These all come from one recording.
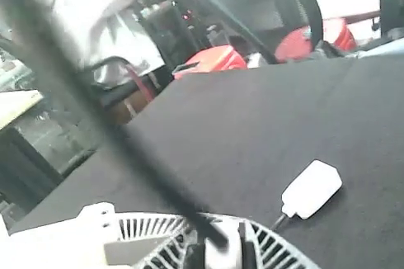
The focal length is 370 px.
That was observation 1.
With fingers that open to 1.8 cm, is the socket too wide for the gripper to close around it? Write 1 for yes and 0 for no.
1
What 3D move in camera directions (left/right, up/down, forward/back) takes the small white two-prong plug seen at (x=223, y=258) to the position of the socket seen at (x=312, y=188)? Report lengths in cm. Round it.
right: 6 cm / up: 1 cm / forward: 20 cm
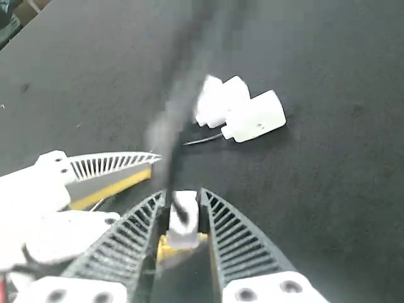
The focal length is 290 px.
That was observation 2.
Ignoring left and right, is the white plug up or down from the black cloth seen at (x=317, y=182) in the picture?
up
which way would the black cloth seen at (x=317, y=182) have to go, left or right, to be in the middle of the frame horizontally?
left
